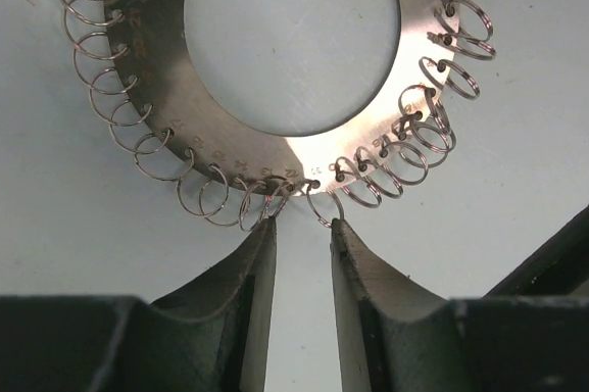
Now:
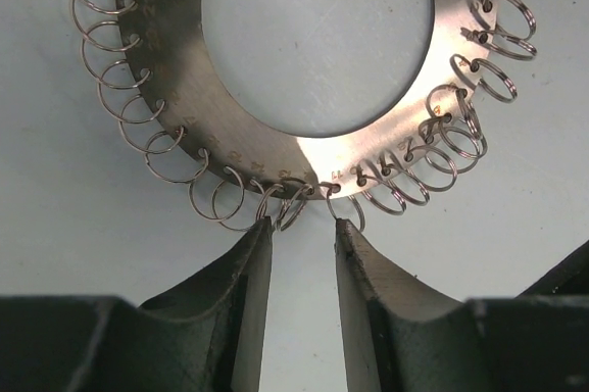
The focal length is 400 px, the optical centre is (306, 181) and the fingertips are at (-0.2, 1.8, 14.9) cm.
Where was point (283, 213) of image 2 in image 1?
[267, 208]
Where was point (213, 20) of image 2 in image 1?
[195, 29]
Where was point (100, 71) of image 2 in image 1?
[91, 78]
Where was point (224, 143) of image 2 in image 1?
[208, 143]
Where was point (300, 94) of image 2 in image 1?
[279, 96]
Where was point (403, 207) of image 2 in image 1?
[379, 200]
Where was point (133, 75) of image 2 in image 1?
[121, 81]
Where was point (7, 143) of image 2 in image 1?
[5, 148]
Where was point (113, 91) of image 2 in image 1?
[103, 96]
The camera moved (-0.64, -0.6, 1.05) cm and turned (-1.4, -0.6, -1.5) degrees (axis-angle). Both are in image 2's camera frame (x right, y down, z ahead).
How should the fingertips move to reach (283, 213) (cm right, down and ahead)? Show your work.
Match in image 1: (267, 208)
Lens distortion: small
With the camera's turn undone = (267, 208) rotated by (1.4, 0.6, 1.5) degrees = (271, 197)
Disparity in y = 197 - 213 = -16 px
Pixels from centre = 197 - 181 = 16 px
Depth = (focal length * move down - pixels from centre * move ahead) / disparity = (400 * (-0.6) - 16 * 1.05) / (-16) = (-240 - 16.8) / (-16) = -256.8 / (-16) = 16.1 cm
Right of the camera = (x - centre x) * depth / focal length = (283 - 306) * 16.1 / 400 = -0.9 cm
Down from the camera = (y - centre y) * depth / focal length = (213 - 181) * 16.1 / 400 = 1.3 cm
From the fingertips = (right, down, depth) - fingertips = (-0.9, 1.3, 16.1) - (-0.2, 1.8, 14.9) = (-0.7, -0.5, 1.2) cm
Between the fingers? maybe
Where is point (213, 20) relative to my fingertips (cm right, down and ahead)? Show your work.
Match in image 1: (195, 29)
Lens distortion: small
With the camera's turn undone = (195, 29) rotated by (1.4, 0.6, 1.5) degrees = (203, 15)
Disparity in x = 203 - 213 = -10 px
Pixels from centre = 203 - 306 = -103 px
Depth = (focal length * move right - pixels from centre * move ahead) / disparity = (400 * (-0.64) - (-103) * 1.05) / (-10) = (-256 - (-108.15)) / (-10) = -147.85 / (-10) = 14.8 cm
Right of the camera = (x - centre x) * depth / focal length = (213 - 306) * 14.8 / 400 = -3.4 cm
Down from the camera = (y - centre y) * depth / focal length = (20 - 181) * 14.8 / 400 = -6.0 cm
From the fingertips = (right, down, depth) - fingertips = (-3.4, -6.0, 14.8) - (-0.2, 1.8, 14.9) = (-3.2, -7.8, -0.1) cm
Between the fingers? no
